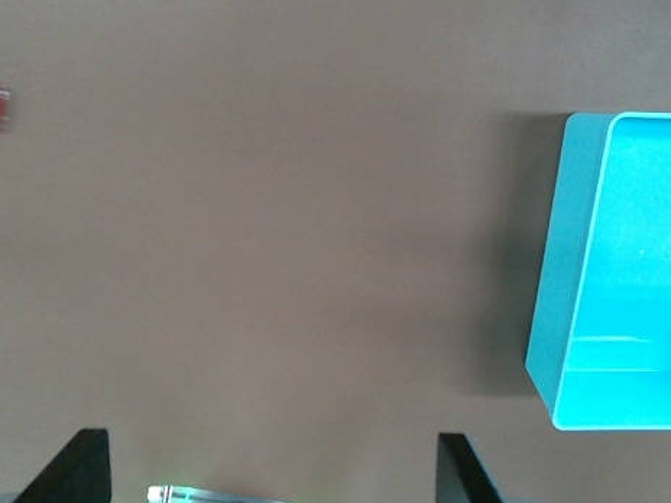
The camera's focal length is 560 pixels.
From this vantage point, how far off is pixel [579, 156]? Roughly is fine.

I'd estimate 55 centimeters.

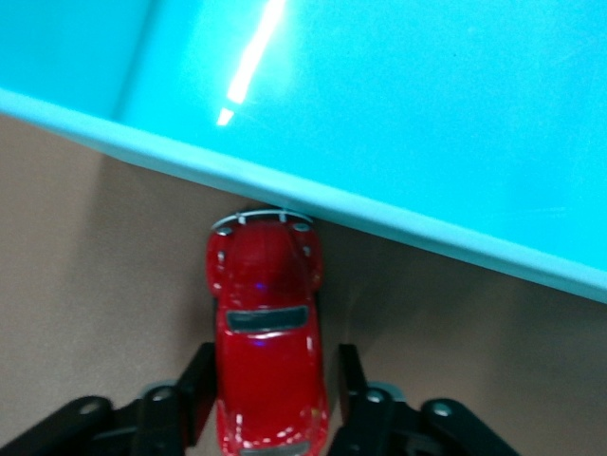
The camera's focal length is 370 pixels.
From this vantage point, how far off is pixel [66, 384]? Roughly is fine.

I'd estimate 15 centimeters.

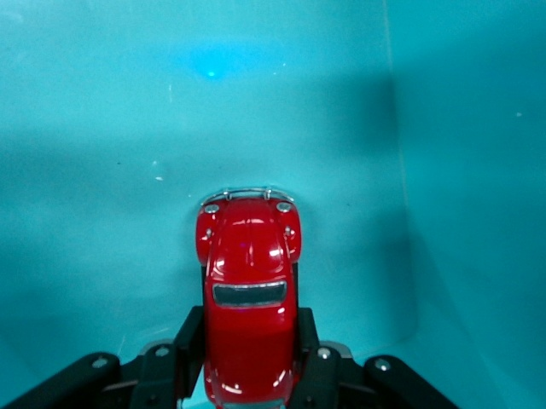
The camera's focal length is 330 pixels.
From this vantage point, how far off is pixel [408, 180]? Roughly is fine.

I'd estimate 16 centimeters.

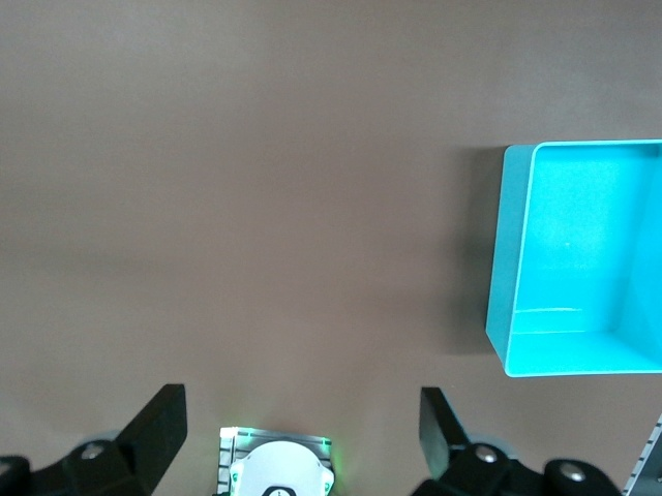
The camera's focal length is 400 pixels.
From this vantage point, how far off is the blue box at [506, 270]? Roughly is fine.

I'd estimate 56 centimeters.

